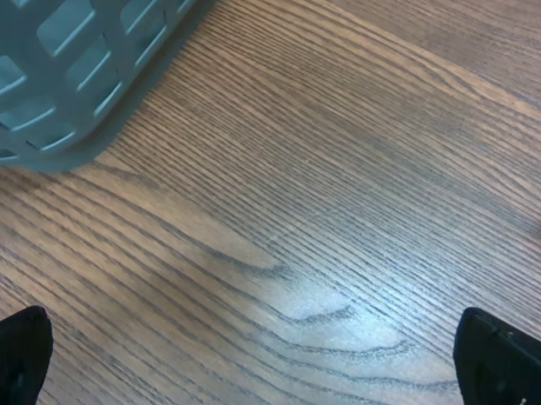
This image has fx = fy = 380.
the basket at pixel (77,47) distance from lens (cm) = 13
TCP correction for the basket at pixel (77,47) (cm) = left by 6; up by 6
